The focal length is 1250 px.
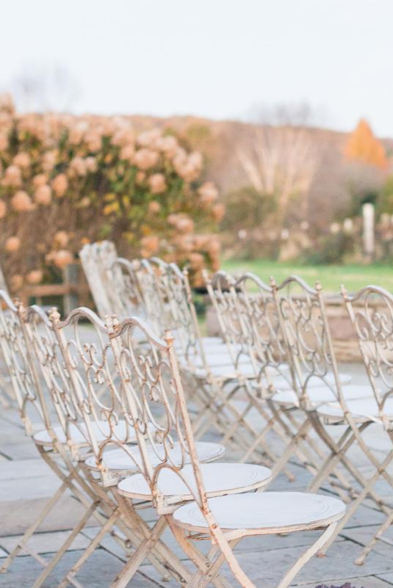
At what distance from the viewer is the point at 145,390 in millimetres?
2687

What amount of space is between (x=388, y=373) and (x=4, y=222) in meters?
8.16

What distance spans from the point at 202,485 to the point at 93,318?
1.68 feet

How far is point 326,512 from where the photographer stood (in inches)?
104

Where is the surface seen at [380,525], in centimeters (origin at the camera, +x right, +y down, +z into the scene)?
(63, 80, 427)

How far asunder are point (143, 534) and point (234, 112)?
16.0m

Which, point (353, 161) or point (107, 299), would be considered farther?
point (353, 161)

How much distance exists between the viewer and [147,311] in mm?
5721

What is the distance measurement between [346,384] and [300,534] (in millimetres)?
658

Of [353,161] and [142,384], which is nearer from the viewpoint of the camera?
[142,384]

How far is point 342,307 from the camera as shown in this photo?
9.42 meters

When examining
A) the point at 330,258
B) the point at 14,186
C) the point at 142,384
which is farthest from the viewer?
the point at 330,258

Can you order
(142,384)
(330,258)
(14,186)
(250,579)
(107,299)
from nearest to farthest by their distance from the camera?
(142,384)
(250,579)
(107,299)
(14,186)
(330,258)

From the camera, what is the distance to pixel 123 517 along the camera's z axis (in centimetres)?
317

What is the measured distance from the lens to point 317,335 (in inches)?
159

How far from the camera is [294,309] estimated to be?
405 cm

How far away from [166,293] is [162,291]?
0.10 meters

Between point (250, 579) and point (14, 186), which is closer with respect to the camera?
point (250, 579)

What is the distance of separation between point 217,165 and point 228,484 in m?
15.3

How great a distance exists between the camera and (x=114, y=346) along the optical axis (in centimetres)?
273

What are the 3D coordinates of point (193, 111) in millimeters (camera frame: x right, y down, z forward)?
(-41, -2693, 18612)

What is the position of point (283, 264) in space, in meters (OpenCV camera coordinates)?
(1.18, -0.40, 16.97)

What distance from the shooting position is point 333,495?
482 cm
